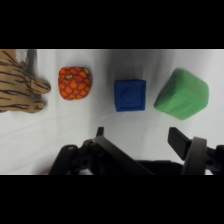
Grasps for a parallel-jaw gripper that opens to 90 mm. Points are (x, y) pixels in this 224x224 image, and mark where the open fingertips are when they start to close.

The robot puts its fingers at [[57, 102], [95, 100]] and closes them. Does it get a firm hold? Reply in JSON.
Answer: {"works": false, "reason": "slips"}

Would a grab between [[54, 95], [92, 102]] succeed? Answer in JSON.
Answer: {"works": false, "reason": "slips"}

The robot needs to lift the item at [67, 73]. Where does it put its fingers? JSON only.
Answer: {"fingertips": [[54, 85], [97, 82]]}

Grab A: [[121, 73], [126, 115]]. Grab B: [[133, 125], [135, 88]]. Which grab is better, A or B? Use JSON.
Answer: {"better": "A", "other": "finger_hits_object"}

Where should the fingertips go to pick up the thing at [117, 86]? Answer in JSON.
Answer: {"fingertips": [[127, 113], [128, 74]]}

